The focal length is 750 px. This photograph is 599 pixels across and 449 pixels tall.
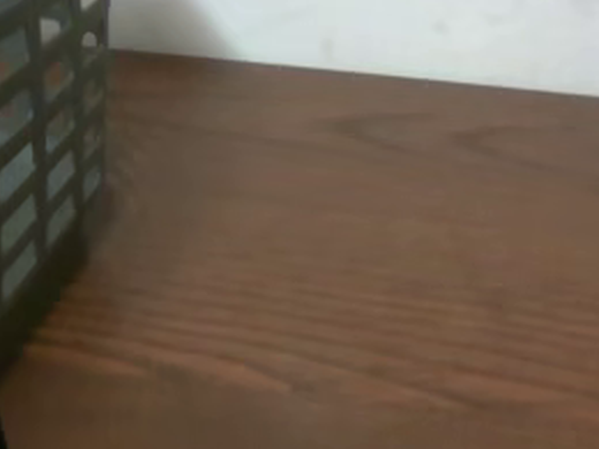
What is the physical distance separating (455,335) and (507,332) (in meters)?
0.03

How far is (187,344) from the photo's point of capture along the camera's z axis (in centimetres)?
34.7

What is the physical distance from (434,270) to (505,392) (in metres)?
0.09

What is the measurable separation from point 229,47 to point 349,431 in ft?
1.26

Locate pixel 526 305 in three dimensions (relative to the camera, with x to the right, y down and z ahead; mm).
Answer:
(115, 41, 373)

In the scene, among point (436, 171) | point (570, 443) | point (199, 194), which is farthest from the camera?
point (436, 171)

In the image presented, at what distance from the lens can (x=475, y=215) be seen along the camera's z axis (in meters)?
0.43

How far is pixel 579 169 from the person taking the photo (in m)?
0.48

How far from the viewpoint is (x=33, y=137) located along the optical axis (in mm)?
304

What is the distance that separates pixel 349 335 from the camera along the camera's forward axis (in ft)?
1.16

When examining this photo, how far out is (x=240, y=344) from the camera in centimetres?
34.7

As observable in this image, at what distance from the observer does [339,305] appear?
37.1cm

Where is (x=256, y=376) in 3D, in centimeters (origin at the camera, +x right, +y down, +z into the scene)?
(-1.8, 6.6, 33.2)

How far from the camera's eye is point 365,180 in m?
0.46

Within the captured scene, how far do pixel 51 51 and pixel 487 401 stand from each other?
23.0 cm

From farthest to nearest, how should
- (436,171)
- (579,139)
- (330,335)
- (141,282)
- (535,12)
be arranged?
(535,12), (579,139), (436,171), (141,282), (330,335)

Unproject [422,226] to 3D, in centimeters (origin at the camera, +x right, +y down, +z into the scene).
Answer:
(7.1, 0.1, 42.5)

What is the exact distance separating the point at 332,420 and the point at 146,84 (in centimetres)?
33.8

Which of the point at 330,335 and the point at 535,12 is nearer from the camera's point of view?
the point at 330,335

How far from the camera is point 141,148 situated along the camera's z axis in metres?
0.49

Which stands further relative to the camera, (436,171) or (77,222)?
(436,171)

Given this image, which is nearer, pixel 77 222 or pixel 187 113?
pixel 77 222

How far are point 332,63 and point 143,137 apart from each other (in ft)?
0.59
